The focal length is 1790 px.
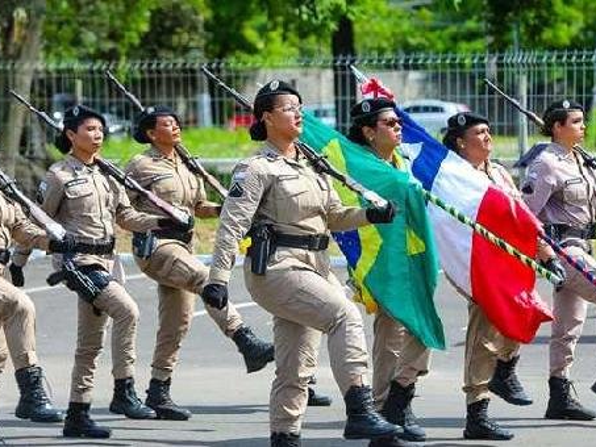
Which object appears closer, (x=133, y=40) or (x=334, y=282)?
(x=334, y=282)

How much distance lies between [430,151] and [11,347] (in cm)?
253

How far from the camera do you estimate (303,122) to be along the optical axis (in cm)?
995

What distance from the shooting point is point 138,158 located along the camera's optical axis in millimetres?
11002

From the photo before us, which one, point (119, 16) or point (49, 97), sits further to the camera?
point (119, 16)

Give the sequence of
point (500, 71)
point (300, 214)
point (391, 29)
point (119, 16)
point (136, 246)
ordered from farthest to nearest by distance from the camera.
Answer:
point (391, 29)
point (119, 16)
point (500, 71)
point (136, 246)
point (300, 214)

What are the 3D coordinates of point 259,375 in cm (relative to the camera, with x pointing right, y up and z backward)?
(-26, -104, -1232)

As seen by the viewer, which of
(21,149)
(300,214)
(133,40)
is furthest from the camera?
(133,40)

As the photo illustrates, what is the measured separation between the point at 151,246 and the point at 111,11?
926 inches

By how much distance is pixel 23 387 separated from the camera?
10030 millimetres

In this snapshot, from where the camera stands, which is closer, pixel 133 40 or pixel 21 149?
pixel 21 149

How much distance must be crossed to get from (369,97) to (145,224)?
66.1 inches

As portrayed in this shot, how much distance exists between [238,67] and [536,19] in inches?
338

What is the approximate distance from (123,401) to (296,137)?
2.41 m

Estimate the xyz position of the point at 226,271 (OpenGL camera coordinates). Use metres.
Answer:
(-0.34, -0.23, -8.46)

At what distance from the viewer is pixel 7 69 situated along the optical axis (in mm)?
23129

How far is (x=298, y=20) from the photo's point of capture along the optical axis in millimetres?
25626

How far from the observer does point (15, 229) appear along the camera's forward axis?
9694 millimetres

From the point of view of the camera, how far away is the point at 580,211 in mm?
10212

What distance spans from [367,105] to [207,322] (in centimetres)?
597

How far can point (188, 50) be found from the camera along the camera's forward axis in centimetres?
4440

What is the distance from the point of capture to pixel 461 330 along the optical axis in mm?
14301

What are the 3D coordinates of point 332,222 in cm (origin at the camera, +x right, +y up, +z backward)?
(17, 0, -892)
